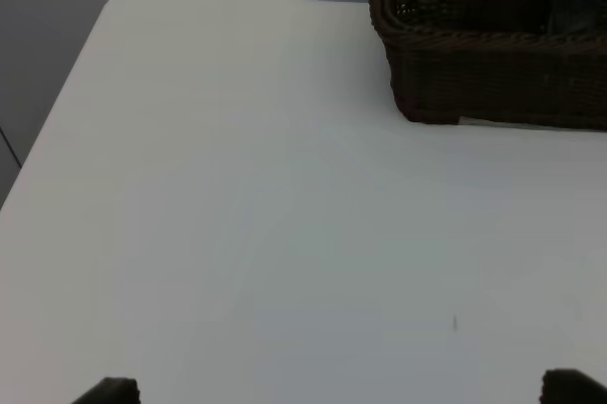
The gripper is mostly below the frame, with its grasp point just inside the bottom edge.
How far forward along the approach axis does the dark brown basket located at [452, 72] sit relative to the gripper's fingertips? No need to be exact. 39 cm
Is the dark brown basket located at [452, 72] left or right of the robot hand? Right
